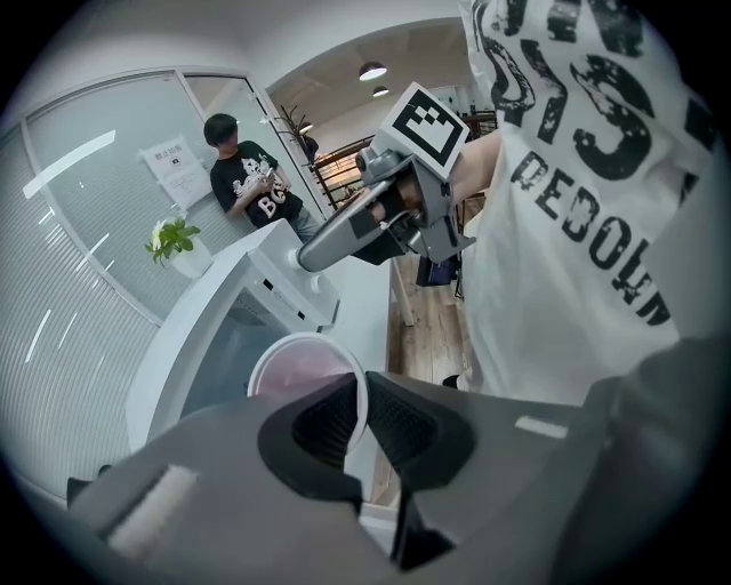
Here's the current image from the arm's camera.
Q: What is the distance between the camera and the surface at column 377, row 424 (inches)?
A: 3.6
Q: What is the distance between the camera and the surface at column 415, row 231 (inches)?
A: 6.4
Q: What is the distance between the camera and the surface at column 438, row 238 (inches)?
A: 6.3
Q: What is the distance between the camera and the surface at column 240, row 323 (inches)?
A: 15.1
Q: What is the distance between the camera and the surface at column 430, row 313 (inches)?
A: 45.1
